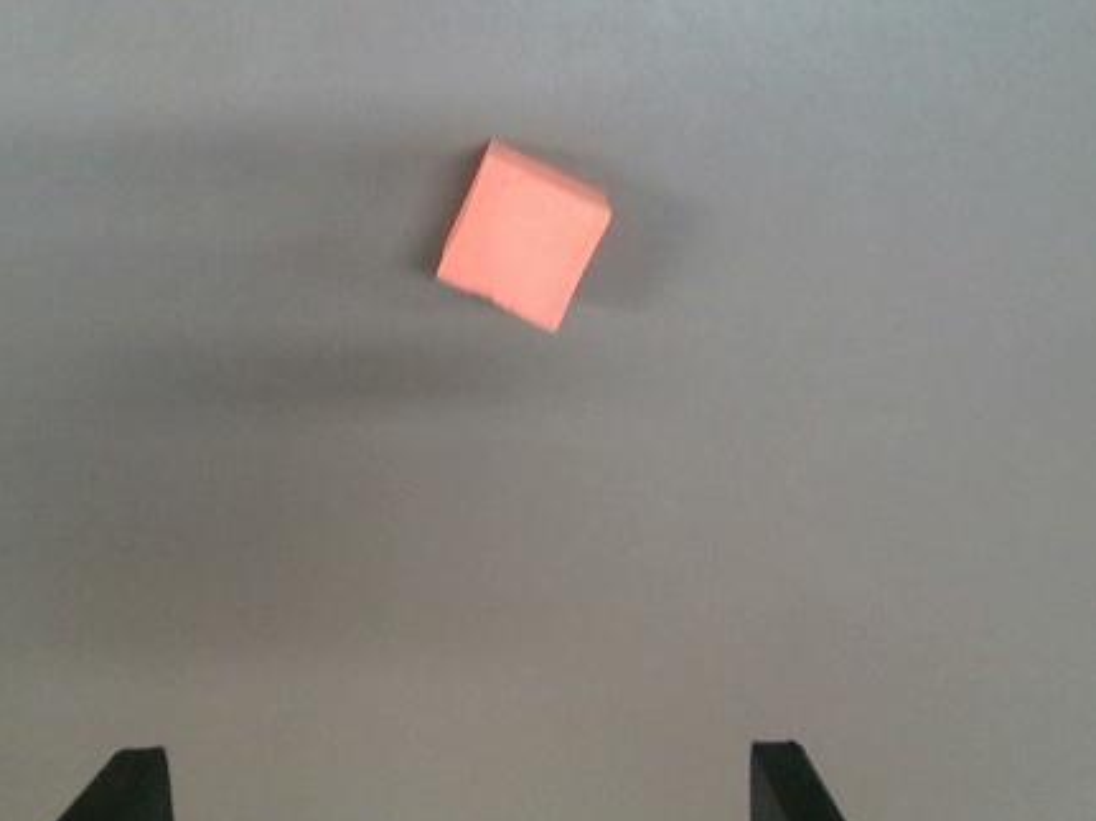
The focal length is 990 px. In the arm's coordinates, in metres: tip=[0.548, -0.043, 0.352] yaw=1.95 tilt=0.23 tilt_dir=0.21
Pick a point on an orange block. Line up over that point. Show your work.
Orange block: at (530, 227)
Going straight down, the gripper lands at: (522, 303)
Offset right in the picture ≈ 0.004 m
Offset up in the picture ≈ 0.035 m
Picture right, in the arm's axes = (cos(yaw), sin(yaw)) = (cos(1.95), sin(1.95)) = (-0.370, 0.929)
Picture up, in the arm's axes = (-sin(yaw), cos(yaw)) = (-0.929, -0.370)
Move = offset right × picture right + offset up × picture up = 0.004 × (-0.370, 0.929) + 0.035 × (-0.929, -0.370) = (-0.034, -0.009) m
New position = tip + move = (0.548, -0.043) + (-0.034, -0.009) = (0.514, -0.052) m
Length of the move = √((-0.034)² + (-0.009)²) = 0.035 m
Lined up already (within 0.02 m)? 0.035 ≥ 0.02, so no
